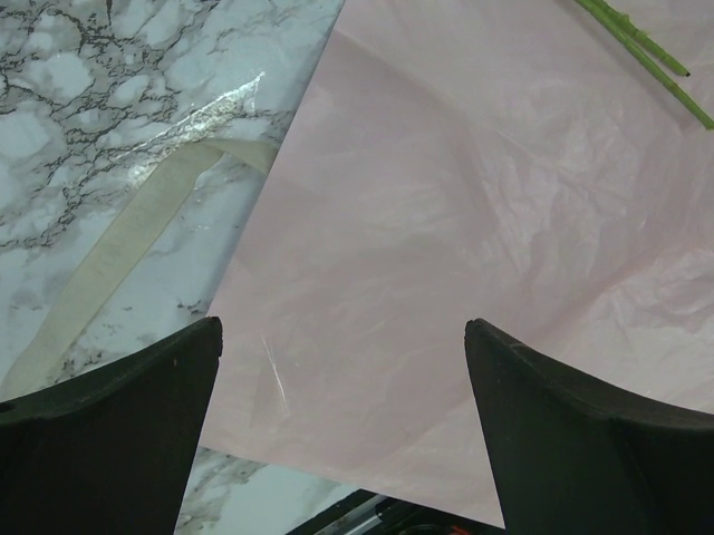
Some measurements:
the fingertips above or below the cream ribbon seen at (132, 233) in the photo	below
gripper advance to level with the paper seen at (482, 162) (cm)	16
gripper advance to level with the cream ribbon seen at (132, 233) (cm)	11
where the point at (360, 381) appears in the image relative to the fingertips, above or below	below
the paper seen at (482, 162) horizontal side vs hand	right
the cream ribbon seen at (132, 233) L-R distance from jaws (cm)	left by 13
